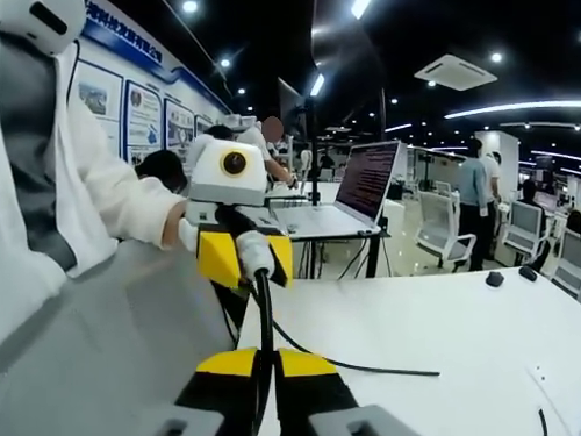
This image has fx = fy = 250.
the gland at (253, 255) camera depth - 15.0 cm
point (191, 86) z distance from camera - 302.1 cm
point (186, 73) depth (from camera) - 271.7 cm
estimated depth of point (184, 47) - 245.3 cm
